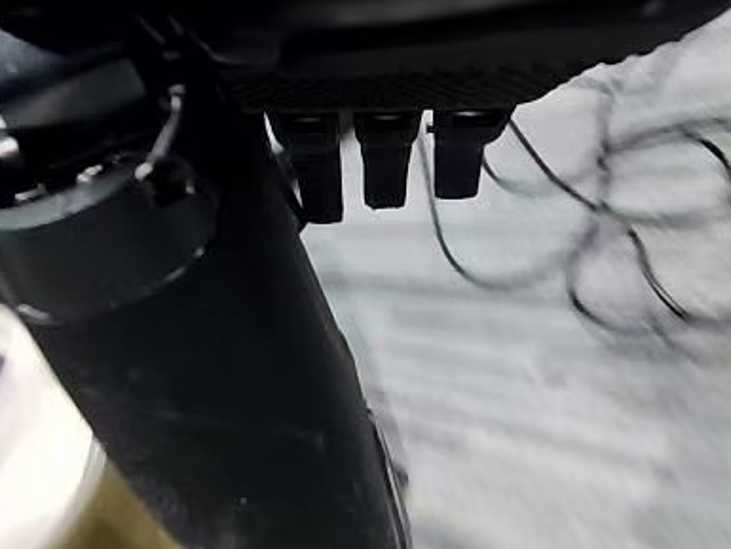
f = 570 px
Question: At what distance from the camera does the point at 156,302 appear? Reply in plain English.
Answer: The point at 156,302 sits 0.06 m from the camera.

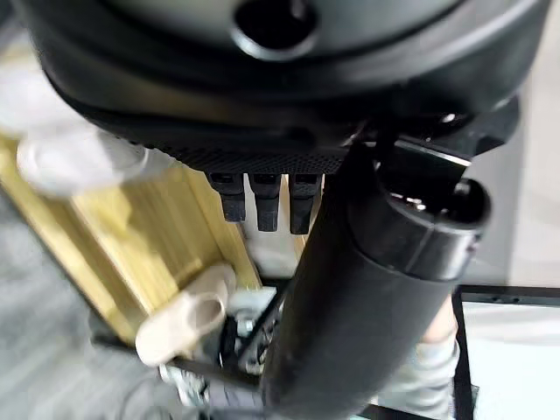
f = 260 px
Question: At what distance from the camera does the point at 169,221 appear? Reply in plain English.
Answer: The point at 169,221 sits 0.56 m from the camera.

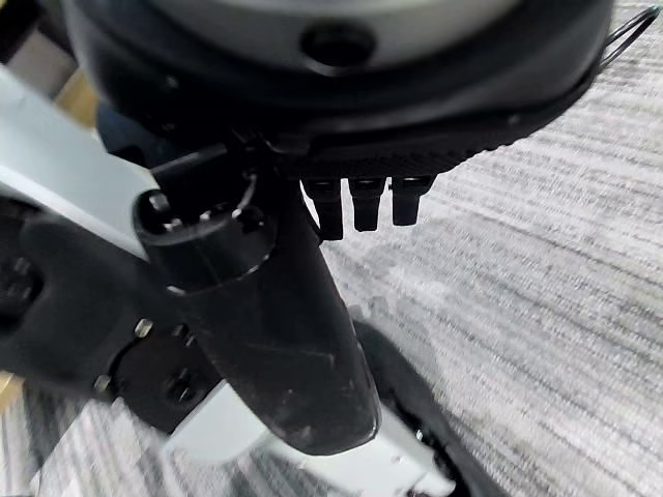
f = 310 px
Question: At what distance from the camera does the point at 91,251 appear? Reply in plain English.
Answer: The point at 91,251 sits 0.09 m from the camera.

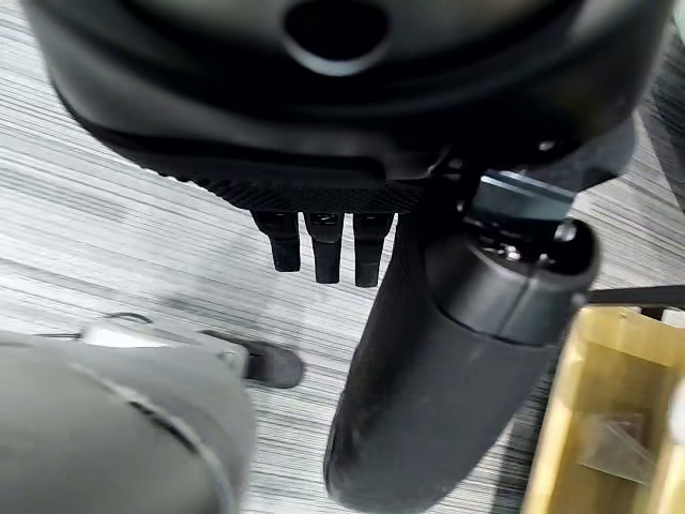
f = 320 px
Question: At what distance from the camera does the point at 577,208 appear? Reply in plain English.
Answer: The point at 577,208 sits 0.66 m from the camera.

